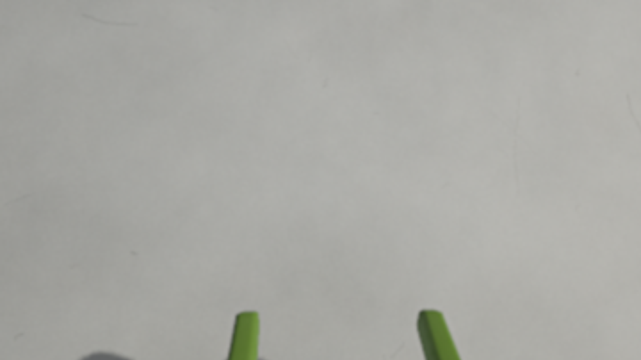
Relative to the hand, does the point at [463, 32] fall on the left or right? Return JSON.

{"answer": "right"}

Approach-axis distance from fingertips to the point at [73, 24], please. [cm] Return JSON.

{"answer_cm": 9.8}

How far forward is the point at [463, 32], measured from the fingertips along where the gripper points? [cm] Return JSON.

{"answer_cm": 10.7}

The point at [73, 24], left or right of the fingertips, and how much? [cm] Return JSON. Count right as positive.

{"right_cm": -9.3}

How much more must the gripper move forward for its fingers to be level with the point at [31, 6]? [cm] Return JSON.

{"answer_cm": 10.2}

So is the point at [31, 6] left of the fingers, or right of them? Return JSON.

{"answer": "left"}

